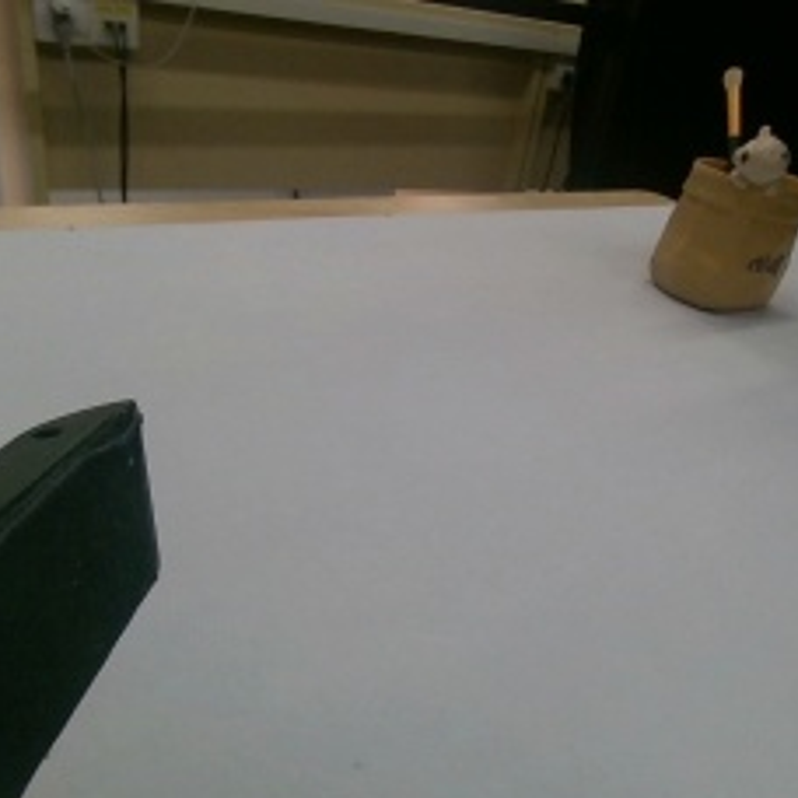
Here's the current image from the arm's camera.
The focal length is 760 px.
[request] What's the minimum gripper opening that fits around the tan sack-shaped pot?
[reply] 7.6 cm
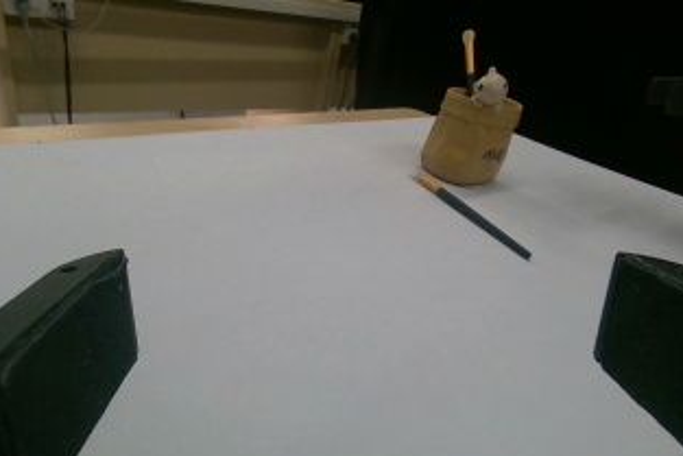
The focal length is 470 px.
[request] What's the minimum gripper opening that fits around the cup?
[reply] 7.3 cm
